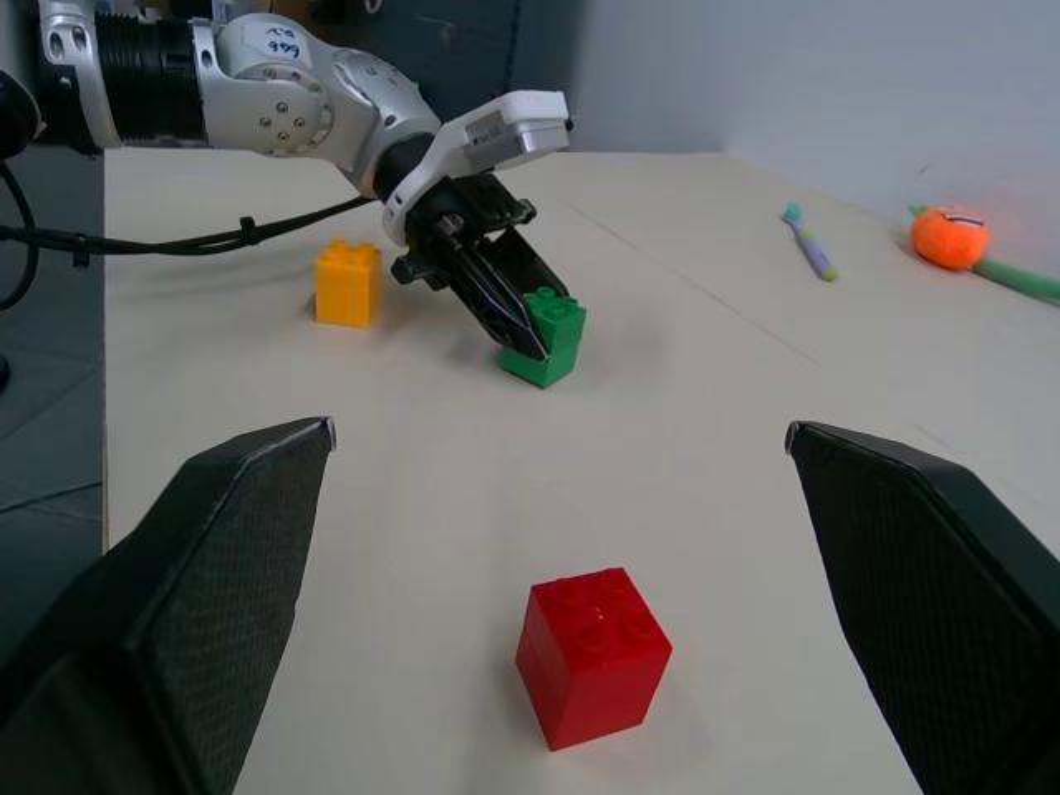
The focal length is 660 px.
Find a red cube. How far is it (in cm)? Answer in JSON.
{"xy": [592, 655], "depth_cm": 16.8}
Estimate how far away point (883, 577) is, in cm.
7.5
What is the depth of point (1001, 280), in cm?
63.3
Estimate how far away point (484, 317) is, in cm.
32.8
